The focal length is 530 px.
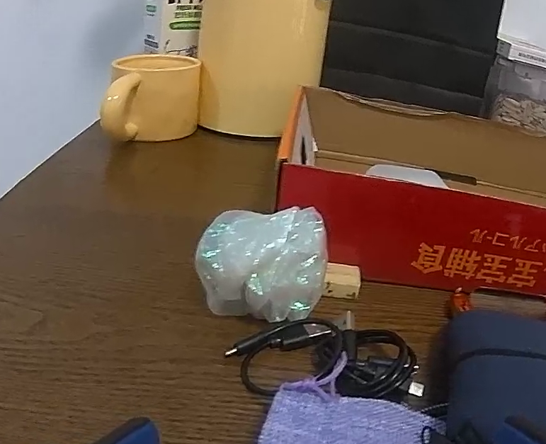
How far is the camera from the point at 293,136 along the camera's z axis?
0.354 m

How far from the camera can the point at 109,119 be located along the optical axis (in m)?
0.471

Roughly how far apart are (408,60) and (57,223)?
483mm

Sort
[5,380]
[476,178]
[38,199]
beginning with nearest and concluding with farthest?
[5,380] → [38,199] → [476,178]

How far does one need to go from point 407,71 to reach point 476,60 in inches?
3.64

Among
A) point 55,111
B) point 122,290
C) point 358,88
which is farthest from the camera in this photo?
point 55,111

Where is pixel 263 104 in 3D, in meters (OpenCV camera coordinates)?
(-0.012, -0.123, 0.546)

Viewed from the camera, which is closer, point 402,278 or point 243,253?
point 243,253

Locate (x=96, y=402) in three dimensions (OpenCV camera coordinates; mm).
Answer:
(-82, 79, 220)

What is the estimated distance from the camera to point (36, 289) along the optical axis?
29.2 cm

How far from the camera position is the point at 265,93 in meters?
0.543

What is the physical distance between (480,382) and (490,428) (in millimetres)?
29

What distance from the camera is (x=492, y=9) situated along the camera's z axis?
1.967ft

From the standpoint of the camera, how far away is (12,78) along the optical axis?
0.826 m

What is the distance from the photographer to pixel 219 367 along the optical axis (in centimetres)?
24.8

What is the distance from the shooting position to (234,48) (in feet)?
1.729

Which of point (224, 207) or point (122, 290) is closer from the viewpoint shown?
point (122, 290)

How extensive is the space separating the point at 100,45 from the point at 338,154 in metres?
0.492

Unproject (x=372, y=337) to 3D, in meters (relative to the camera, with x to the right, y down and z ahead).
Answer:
(0.050, 0.058, 0.260)

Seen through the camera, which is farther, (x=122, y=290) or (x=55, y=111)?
(x=55, y=111)

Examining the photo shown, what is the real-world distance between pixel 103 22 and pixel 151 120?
0.367 metres

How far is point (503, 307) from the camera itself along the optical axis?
310 millimetres

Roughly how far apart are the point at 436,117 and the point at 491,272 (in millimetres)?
227
